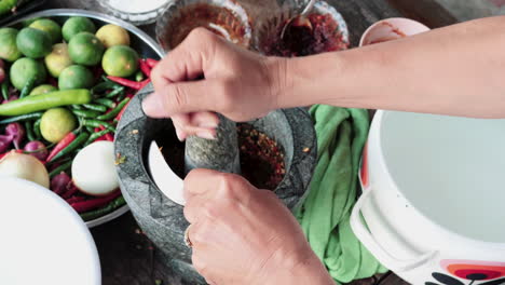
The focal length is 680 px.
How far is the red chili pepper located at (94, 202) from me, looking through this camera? 80.5 cm
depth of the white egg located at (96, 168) 78.8 cm
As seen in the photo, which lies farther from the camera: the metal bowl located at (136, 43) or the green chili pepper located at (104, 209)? the metal bowl
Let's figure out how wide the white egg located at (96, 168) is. 5.0 cm
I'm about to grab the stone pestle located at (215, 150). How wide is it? 5.6 cm
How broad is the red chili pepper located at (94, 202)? 1.1 cm
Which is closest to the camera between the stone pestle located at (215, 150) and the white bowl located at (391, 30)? the stone pestle
